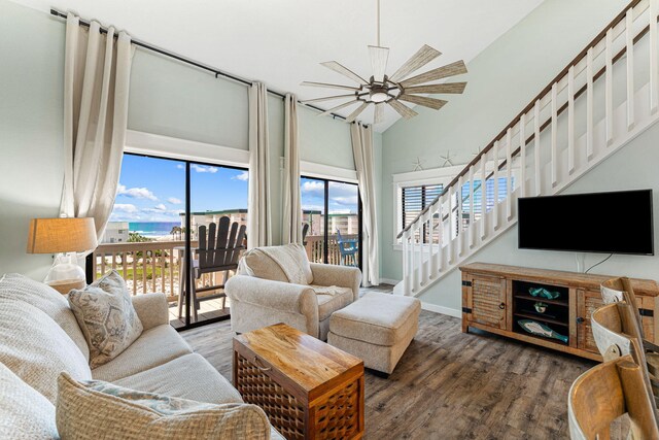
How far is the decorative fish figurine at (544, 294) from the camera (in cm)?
271.9
